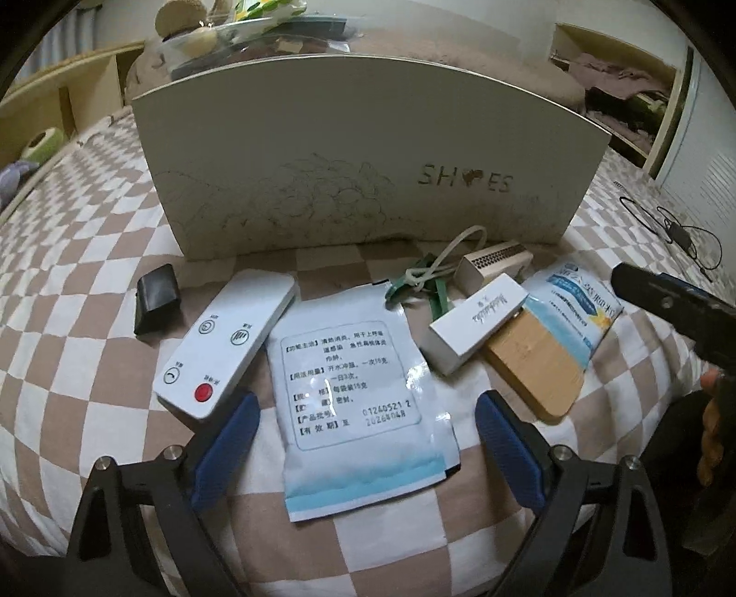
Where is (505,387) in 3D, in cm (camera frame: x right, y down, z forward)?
(6.4, 4.1, 11.6)

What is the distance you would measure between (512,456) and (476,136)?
15.1cm

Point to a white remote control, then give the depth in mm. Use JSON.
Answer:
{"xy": [228, 343], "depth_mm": 107}

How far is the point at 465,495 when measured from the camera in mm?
85

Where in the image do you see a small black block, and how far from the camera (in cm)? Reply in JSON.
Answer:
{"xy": [157, 303], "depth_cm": 10.8}

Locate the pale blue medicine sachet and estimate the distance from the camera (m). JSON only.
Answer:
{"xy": [359, 414], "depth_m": 0.097}

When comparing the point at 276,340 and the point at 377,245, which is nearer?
the point at 276,340

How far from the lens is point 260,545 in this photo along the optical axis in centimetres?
6.5

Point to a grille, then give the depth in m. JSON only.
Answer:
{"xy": [495, 266], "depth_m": 0.145}

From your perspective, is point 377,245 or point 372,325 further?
point 377,245

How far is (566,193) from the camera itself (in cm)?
16.6

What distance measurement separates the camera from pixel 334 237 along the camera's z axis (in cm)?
17.1

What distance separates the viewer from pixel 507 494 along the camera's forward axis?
8.4 centimetres

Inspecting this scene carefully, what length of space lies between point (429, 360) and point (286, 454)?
71 millimetres

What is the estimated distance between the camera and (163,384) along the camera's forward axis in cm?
9.1

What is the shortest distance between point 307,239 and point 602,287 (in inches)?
8.39

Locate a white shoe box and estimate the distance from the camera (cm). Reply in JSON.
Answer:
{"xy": [368, 183], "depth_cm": 14.6}

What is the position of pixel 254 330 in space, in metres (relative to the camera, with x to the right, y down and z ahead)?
(-0.048, 0.013, 0.113)

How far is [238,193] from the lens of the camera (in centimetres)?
13.4

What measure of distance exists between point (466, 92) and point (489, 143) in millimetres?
35

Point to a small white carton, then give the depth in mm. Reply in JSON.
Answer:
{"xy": [474, 329], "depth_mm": 114}

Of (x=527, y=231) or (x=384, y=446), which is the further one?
(x=527, y=231)

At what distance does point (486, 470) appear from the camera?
0.300ft
